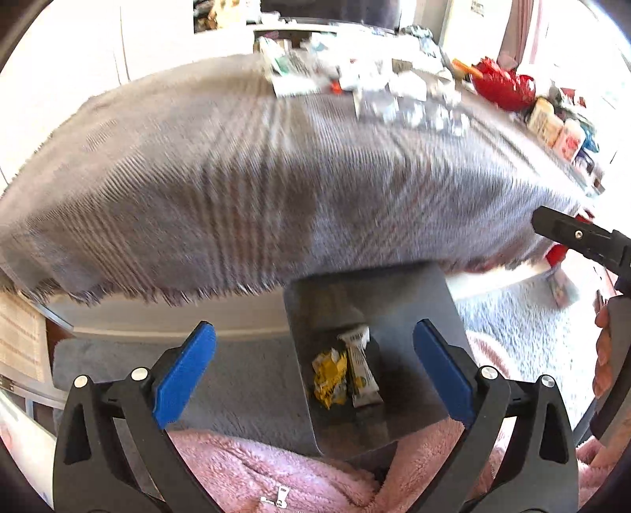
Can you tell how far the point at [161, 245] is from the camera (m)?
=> The point at [161, 245] sits about 0.153 m away.
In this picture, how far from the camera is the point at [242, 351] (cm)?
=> Estimated at 40.6 cm.
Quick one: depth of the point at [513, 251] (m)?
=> About 0.280 m from the camera.
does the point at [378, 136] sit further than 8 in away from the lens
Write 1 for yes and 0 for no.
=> 0
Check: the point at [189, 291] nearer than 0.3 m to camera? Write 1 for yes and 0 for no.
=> 1
